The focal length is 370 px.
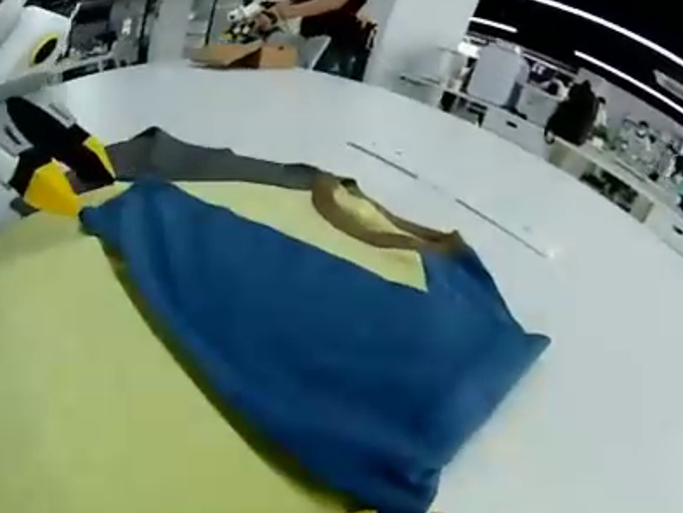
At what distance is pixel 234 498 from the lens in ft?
0.344

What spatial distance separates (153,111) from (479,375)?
2.023ft

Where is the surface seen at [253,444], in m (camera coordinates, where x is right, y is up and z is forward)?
(-0.036, -0.070, 0.125)

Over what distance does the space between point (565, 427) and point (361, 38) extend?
1.749 m

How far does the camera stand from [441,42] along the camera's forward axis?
2808mm

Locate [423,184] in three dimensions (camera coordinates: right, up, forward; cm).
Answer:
(8.9, 8.2, 40.0)

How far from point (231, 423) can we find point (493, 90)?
248.2 centimetres

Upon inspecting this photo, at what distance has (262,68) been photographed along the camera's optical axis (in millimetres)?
1134

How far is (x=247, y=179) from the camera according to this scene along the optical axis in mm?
319

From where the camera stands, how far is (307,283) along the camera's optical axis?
0.676 feet

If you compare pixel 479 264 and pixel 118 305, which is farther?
pixel 479 264

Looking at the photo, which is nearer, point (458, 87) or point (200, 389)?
point (200, 389)

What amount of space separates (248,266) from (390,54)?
287.0cm

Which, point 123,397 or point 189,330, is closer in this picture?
point 123,397

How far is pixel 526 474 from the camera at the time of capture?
0.422ft

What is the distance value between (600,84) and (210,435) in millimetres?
6529

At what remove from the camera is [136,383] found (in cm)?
13.6

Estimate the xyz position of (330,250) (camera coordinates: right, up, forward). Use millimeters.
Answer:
(-7, 4, 242)

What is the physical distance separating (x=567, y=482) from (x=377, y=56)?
2891 mm

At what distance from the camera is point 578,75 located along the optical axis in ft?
14.847

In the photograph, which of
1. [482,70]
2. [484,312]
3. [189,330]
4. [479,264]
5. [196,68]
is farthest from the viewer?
[482,70]

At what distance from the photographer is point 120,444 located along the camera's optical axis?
0.110m

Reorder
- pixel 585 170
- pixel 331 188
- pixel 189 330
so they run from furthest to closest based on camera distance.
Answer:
pixel 585 170, pixel 331 188, pixel 189 330
